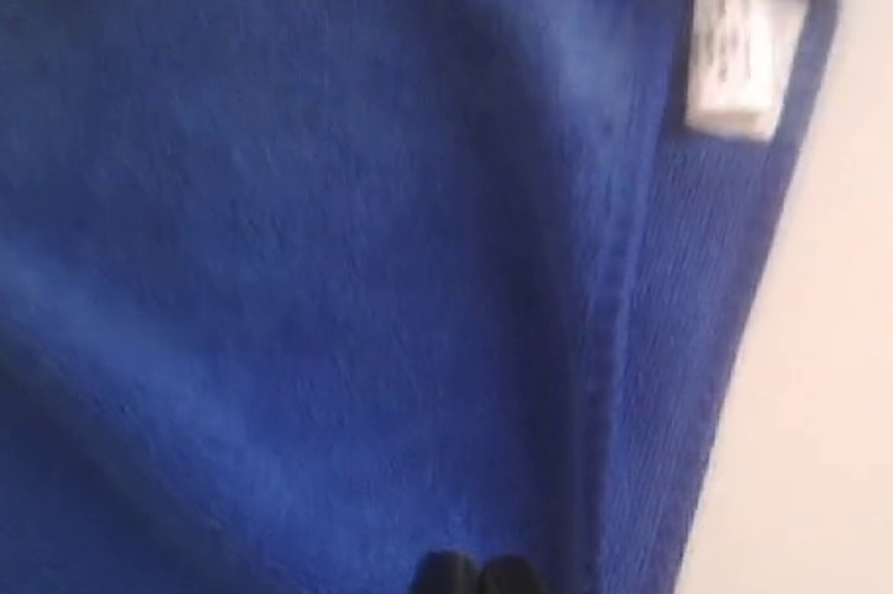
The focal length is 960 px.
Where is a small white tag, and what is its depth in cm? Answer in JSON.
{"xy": [747, 20], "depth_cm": 18.2}
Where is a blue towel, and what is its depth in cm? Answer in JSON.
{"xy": [288, 270], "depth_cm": 17.7}
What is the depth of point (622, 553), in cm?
17.4
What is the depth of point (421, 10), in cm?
17.5
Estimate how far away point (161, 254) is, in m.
0.180
